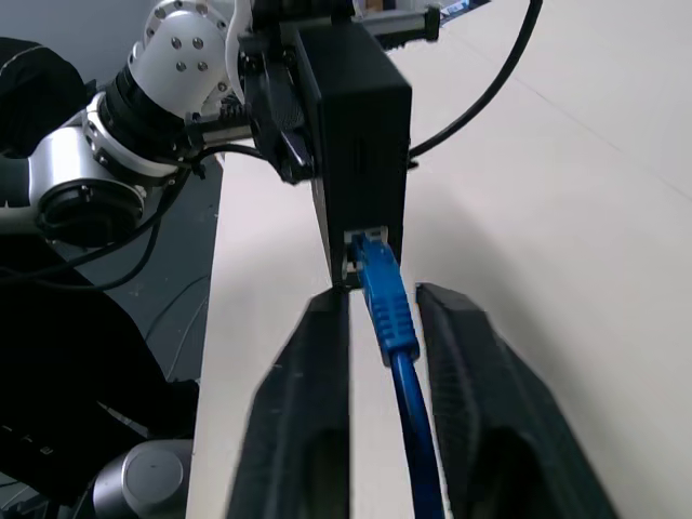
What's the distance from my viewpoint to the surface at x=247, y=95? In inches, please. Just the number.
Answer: 5.4
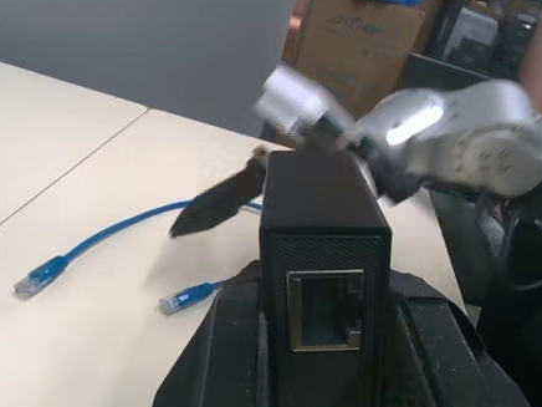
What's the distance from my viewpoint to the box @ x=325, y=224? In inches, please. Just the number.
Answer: 2.9
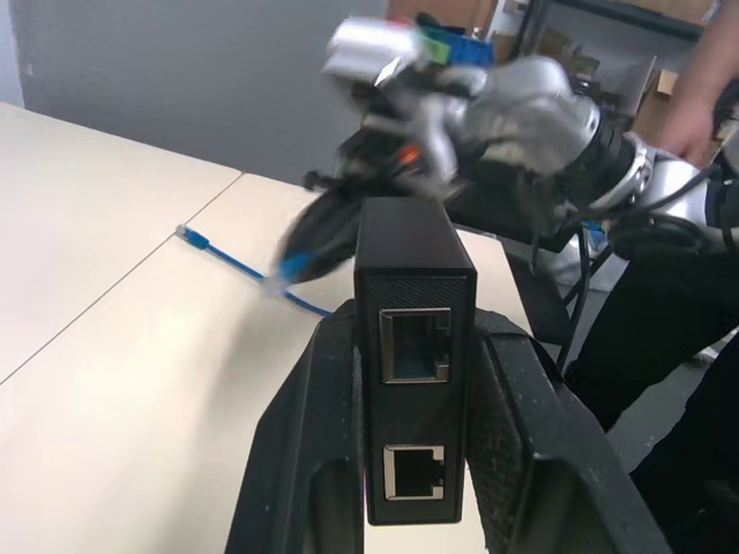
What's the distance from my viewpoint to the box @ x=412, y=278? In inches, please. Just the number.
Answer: 2.9
